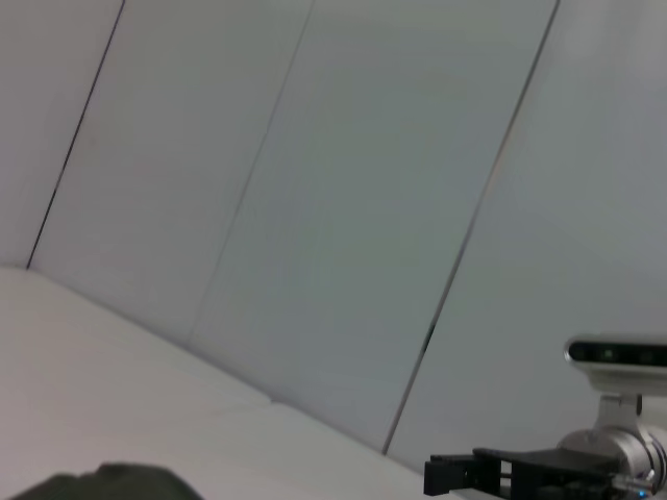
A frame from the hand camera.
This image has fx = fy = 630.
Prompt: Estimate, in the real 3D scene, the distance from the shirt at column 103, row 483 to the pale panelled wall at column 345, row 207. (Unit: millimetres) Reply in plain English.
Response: Taking depth into account, the shirt at column 103, row 483 and the pale panelled wall at column 345, row 207 are 568 millimetres apart.

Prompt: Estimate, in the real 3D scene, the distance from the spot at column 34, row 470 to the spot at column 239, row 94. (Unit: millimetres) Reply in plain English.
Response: Taking depth into account, the spot at column 34, row 470 and the spot at column 239, row 94 are 725 millimetres apart.

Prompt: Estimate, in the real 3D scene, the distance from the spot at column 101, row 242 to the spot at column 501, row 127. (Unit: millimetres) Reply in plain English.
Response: Taking depth into account, the spot at column 101, row 242 and the spot at column 501, row 127 are 736 millimetres apart.

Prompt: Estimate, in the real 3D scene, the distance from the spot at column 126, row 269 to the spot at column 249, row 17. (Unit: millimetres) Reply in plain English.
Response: Taking depth into account, the spot at column 126, row 269 and the spot at column 249, row 17 are 494 millimetres apart.

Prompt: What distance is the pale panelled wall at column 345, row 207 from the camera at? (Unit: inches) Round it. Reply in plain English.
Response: Looking through the camera, the pale panelled wall at column 345, row 207 is about 39 inches away.

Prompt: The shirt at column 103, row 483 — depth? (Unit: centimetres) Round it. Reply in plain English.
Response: From the viewpoint of this photo, the shirt at column 103, row 483 is 52 centimetres away.

